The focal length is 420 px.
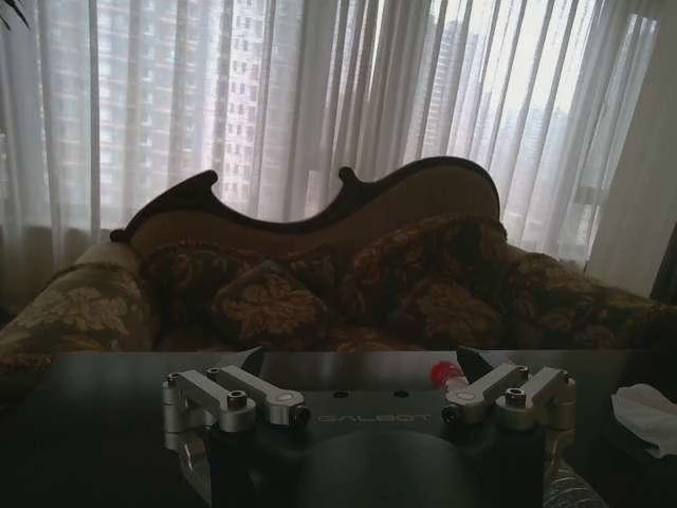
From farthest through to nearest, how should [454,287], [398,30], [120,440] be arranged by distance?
[398,30] → [454,287] → [120,440]

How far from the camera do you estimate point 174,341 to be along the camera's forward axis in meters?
1.309

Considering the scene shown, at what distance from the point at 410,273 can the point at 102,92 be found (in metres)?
1.610

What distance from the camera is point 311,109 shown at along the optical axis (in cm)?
218.0

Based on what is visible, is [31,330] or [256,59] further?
[256,59]

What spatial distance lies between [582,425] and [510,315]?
1.197m

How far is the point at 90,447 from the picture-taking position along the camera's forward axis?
0.355m

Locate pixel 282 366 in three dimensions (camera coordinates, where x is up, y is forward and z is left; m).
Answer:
(-0.136, 0.519, 0.073)

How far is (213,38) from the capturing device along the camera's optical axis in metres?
1.953

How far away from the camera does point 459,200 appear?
1.836 m

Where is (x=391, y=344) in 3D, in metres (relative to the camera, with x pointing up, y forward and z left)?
(-0.292, 1.405, -0.171)

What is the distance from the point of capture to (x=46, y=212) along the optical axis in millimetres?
1985

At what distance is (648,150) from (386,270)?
5.235 ft

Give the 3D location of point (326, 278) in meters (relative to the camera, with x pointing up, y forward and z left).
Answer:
(-0.080, 1.588, 0.056)

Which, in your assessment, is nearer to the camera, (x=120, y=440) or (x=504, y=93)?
(x=120, y=440)

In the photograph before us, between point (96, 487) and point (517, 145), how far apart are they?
2763 mm

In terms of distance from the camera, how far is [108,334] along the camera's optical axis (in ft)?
3.268

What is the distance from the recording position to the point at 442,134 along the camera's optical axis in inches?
96.27

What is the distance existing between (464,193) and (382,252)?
528 millimetres

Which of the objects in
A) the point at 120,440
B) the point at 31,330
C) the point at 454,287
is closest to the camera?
the point at 120,440

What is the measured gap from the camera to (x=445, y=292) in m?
1.545

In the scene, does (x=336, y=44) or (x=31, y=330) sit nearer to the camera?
(x=31, y=330)

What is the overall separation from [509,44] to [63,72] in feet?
7.569
